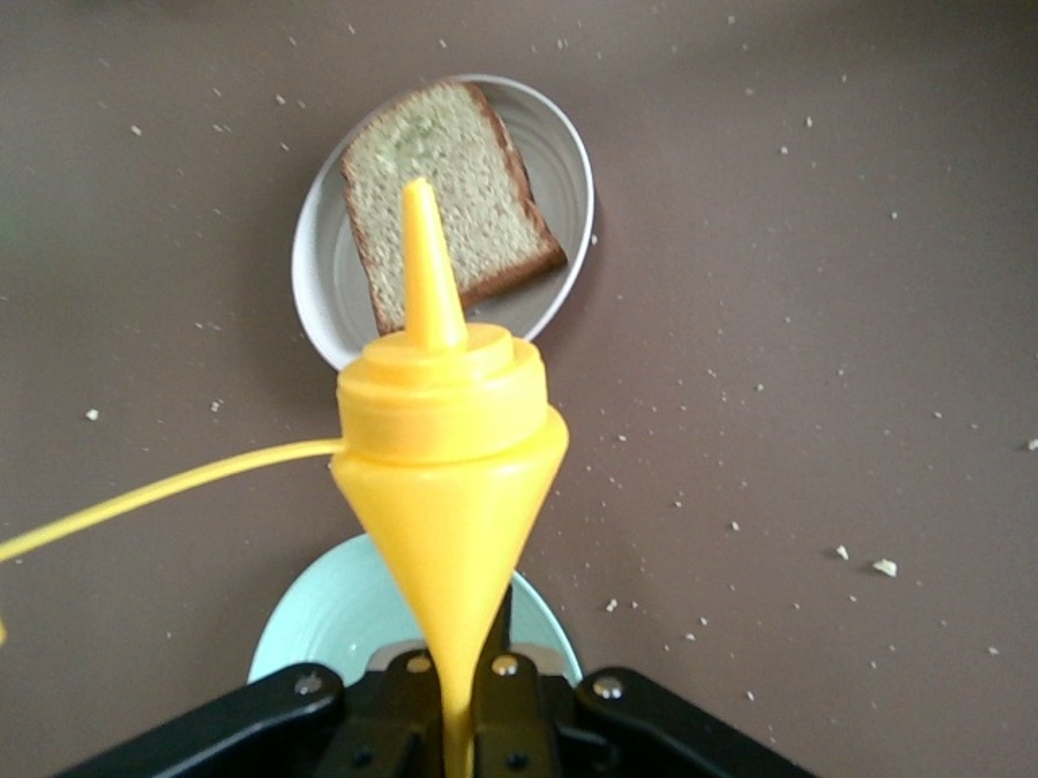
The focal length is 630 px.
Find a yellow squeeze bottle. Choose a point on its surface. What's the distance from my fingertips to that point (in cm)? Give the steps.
Where the fingertips would meet: pixel (482, 620), depth ≈ 16.4 cm
Yellow squeeze bottle: pixel (445, 469), depth ≈ 10.8 cm
Forward = object depth − fingertip depth = 10.8 − 16.4 = -5.6 cm
Right of the fingertips ≈ -0.3 cm
Down from the fingertips ≈ -4.6 cm
Total distance = √(forward² + right² + down²) = √((-5.6)² + (-0.3)² + (-4.6)²) = 7.3 cm
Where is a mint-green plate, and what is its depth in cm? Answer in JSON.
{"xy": [344, 611], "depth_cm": 35.2}
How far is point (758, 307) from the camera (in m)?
0.313
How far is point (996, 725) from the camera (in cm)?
24.5
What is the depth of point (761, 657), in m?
0.279
